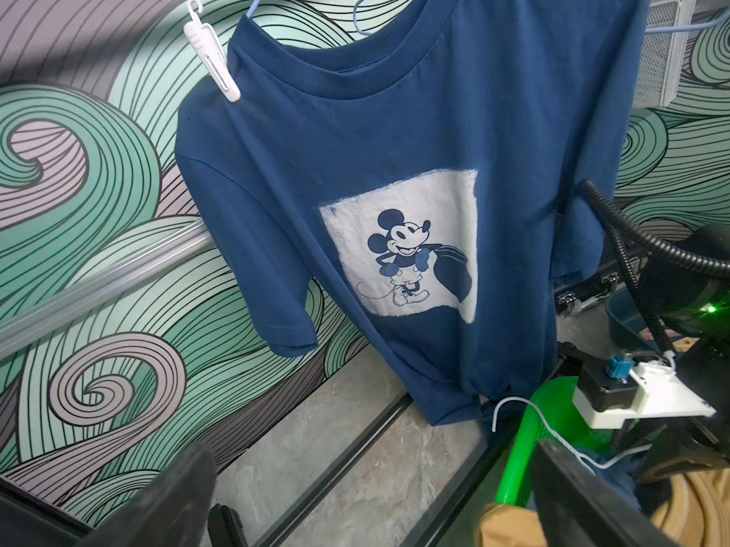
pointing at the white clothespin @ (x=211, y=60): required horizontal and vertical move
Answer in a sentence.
Before approaching the white clothespin @ (x=211, y=60), the arm must first move 13.7cm left and 11.5cm up.

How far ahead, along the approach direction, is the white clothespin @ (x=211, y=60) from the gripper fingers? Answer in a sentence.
The gripper's remaining advance to be level with the white clothespin @ (x=211, y=60) is 26.3cm.

